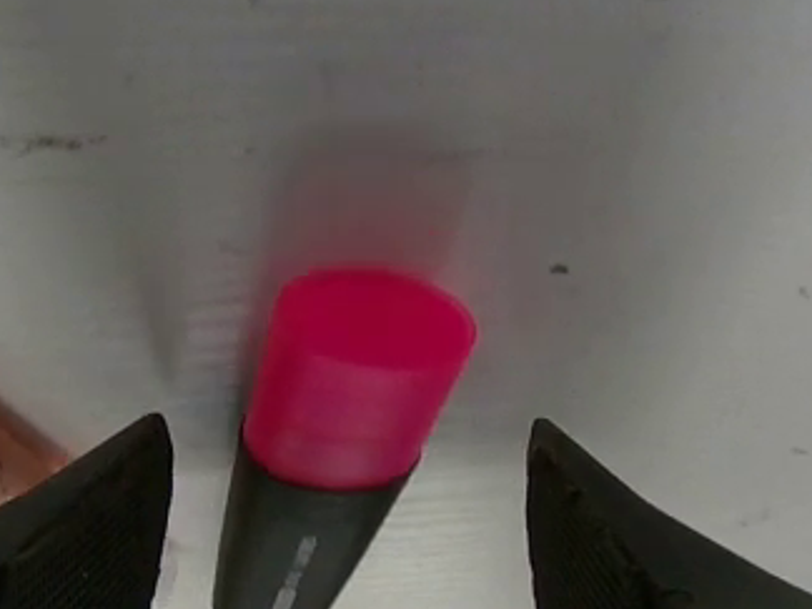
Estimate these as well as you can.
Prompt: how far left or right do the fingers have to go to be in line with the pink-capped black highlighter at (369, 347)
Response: About 0.4 centimeters right.

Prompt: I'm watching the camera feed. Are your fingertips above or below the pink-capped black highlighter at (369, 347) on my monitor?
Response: In the photo, the fingertips are below the pink-capped black highlighter at (369, 347).

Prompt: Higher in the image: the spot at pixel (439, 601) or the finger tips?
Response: In the image, the finger tips appear higher than the spot at pixel (439, 601).

